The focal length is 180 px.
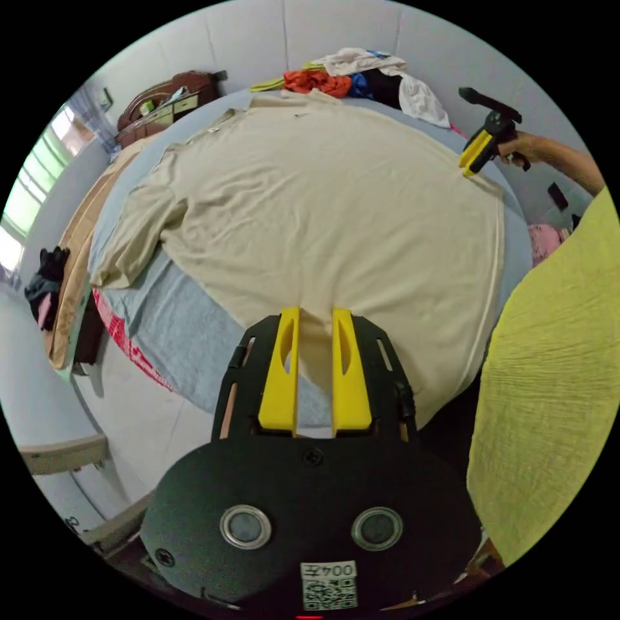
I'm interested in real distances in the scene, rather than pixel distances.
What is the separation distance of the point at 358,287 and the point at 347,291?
15 millimetres

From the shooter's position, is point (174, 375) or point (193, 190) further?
point (193, 190)

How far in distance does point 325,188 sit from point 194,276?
23.7cm

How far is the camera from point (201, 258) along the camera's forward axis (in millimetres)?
219

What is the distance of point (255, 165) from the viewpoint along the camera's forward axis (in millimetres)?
262

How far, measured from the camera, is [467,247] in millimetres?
229

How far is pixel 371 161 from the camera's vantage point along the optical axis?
26.5 centimetres

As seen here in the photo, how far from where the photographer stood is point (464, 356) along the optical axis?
196mm

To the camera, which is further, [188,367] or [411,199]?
[411,199]

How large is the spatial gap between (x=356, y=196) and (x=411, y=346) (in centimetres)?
23.3

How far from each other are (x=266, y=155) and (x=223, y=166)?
0.090 m

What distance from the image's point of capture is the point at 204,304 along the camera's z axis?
21.0 cm

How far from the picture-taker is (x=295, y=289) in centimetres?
21.1

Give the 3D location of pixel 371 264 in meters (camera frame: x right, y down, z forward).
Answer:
(0.074, -0.066, 0.219)

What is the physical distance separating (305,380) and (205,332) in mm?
136

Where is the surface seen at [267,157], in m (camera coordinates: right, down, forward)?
(-0.088, -0.307, 0.267)

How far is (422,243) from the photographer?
227mm

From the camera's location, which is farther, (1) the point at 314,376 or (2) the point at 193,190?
(2) the point at 193,190

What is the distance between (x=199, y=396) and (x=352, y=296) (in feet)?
0.729

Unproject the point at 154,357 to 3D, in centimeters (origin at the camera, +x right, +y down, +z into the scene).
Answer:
(-22.0, 5.6, 19.2)

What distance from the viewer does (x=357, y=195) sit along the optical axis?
0.244m
